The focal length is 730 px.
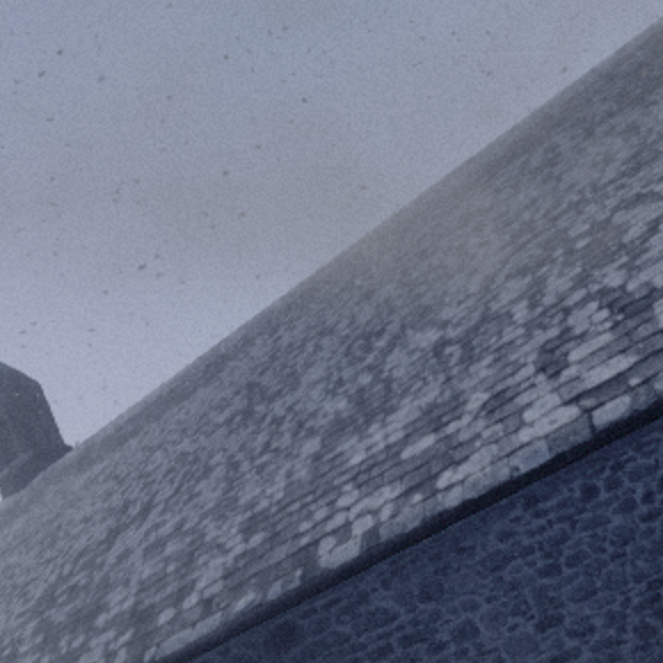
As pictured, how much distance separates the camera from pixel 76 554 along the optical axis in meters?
15.3

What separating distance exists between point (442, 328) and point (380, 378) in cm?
124

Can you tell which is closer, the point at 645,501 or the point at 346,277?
the point at 645,501

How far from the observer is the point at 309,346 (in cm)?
1441

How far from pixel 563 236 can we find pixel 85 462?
46.9 ft

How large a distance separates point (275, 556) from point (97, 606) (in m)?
4.51

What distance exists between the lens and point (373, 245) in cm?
1602

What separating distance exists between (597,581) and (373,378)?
501 cm

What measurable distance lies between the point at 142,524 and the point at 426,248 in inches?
292

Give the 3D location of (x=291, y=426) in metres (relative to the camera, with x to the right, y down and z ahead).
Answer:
(-0.63, 1.64, 12.34)

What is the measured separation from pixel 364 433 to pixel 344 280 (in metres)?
5.84

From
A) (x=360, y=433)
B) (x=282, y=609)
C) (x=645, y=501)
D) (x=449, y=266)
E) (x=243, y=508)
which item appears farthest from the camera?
(x=449, y=266)

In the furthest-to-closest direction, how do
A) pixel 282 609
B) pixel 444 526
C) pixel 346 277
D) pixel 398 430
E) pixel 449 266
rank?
pixel 346 277
pixel 449 266
pixel 398 430
pixel 282 609
pixel 444 526

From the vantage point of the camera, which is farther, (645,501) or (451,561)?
(451,561)

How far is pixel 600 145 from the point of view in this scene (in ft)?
38.4

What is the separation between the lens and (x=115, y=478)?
1711 cm

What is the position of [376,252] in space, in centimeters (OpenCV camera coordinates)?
(101, -161, 1563)

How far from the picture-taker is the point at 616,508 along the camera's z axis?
7.41 metres

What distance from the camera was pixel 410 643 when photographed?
848 cm

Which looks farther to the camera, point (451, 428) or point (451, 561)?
point (451, 428)

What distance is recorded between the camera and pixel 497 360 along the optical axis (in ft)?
31.4

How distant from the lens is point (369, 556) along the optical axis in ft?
28.3

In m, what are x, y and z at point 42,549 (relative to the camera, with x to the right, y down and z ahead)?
(-6.53, 5.07, 17.14)
